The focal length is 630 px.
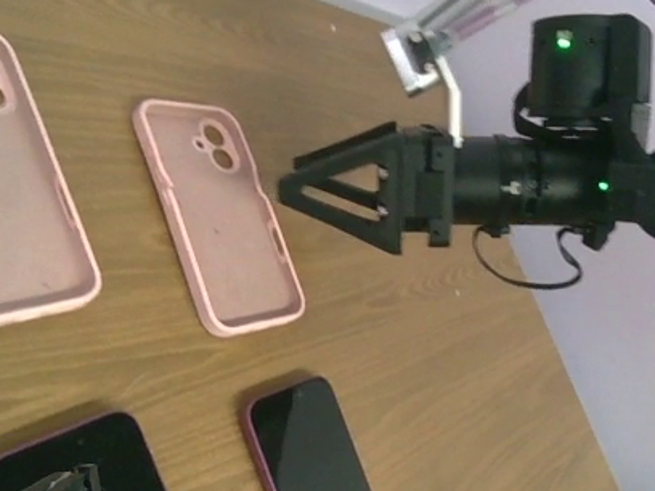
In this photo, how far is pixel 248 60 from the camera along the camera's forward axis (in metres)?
0.50

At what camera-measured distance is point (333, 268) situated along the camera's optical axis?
464mm

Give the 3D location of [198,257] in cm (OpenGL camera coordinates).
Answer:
(-7.5, -0.8, -38.1)

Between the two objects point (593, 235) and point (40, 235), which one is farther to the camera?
point (593, 235)

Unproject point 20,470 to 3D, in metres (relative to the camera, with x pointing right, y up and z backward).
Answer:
(-0.123, -0.091, -0.258)

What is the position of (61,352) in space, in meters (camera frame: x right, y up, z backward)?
(-0.123, -0.050, -0.301)

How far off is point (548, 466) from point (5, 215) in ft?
1.61

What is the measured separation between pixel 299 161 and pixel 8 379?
0.747 feet

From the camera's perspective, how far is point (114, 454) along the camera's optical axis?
0.29m

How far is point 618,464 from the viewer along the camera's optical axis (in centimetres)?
70.6

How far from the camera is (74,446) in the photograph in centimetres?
27.6

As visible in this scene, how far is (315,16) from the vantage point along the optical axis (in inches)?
23.55

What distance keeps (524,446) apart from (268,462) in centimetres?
30.0

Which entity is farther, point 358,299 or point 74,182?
point 358,299

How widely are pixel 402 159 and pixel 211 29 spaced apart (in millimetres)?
220

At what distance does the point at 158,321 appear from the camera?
343 millimetres

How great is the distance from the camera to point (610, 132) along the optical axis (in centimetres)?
36.0

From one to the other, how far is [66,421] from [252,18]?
1.175ft

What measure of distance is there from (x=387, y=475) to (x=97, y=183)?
256 mm

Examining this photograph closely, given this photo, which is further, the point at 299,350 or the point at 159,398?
the point at 299,350

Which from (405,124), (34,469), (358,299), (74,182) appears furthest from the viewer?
(405,124)

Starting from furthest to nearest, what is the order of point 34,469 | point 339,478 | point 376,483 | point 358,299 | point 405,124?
point 405,124, point 358,299, point 376,483, point 339,478, point 34,469

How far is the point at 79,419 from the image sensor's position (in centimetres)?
29.2
